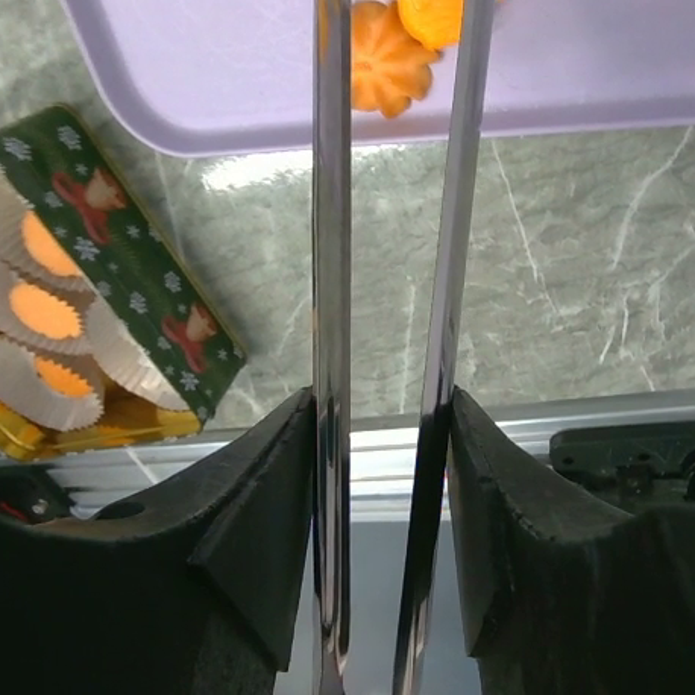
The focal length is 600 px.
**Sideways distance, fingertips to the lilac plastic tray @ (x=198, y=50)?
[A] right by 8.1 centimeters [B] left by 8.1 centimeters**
B

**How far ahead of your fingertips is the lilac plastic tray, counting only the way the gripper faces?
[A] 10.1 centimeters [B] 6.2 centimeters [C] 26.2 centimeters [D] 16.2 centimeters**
D

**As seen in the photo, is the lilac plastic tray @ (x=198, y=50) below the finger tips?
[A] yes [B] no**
B

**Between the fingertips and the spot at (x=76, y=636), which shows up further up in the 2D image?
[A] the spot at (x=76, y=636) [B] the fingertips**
B

